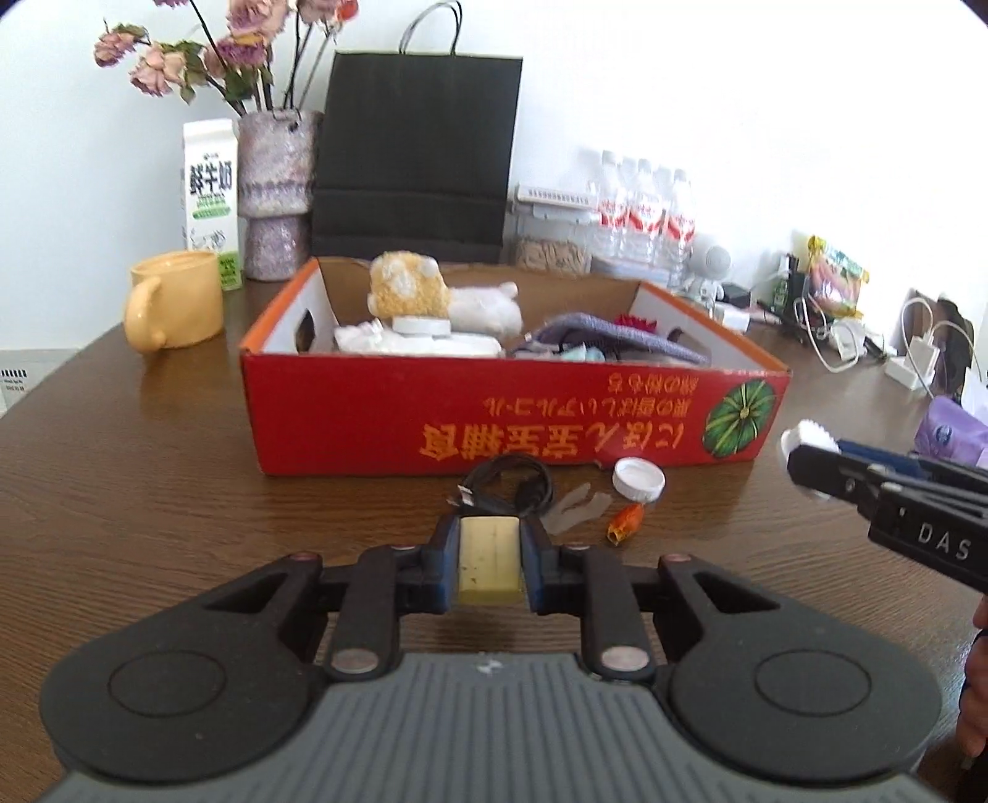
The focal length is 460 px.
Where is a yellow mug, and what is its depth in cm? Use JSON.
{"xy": [176, 300], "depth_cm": 33.4}
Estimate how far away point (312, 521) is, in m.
0.20
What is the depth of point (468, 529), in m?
0.13
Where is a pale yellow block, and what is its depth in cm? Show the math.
Location: (489, 559)
Opposite edges: (490, 516), (490, 605)
Size in the image = 605 - 516 = 89 px
Physical size ≈ 2.6 cm
Distance = focal length · physical size / size in the image = 460 · 2.6 / 89 = 13.4 cm
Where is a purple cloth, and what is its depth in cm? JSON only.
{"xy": [612, 337], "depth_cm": 27.6}
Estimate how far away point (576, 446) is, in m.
0.25
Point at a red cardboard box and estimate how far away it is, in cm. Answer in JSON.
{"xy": [433, 420], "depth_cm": 22.2}
